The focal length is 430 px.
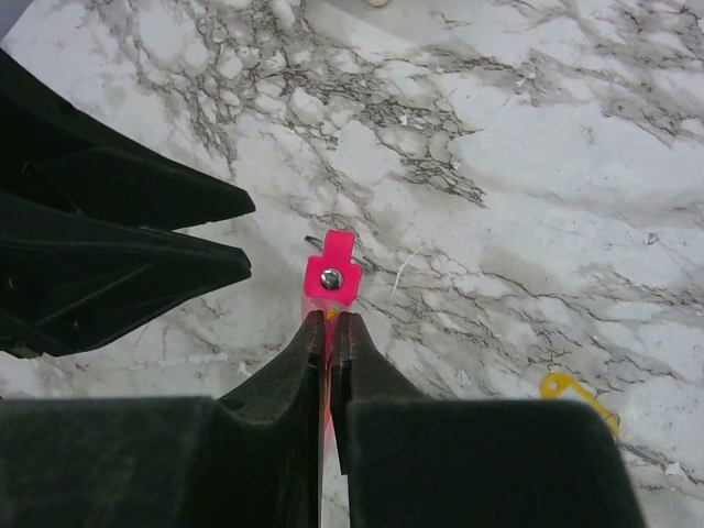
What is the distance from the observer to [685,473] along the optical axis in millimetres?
237

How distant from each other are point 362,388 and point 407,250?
23.0 centimetres

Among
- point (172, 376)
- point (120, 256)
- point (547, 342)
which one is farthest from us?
point (172, 376)

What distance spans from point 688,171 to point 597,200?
55mm

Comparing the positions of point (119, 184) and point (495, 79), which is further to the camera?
point (495, 79)

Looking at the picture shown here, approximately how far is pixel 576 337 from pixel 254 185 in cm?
25.9

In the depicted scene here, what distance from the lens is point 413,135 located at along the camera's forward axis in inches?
12.71

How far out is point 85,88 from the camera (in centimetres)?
43.1

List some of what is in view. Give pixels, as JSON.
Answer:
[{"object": "pink keyring strap", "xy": [331, 276]}]

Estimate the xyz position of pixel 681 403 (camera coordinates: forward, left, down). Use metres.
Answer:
(0.244, -0.187, 0.078)

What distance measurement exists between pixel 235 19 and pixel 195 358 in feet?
1.000

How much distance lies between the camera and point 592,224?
0.907 feet

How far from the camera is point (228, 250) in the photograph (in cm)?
17.0

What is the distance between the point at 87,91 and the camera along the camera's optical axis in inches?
16.92

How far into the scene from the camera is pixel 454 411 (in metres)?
0.033

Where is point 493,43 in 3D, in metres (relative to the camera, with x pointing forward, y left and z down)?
(0.321, -0.104, -0.166)

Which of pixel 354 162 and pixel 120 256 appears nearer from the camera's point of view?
pixel 120 256

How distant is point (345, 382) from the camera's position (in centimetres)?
8.6
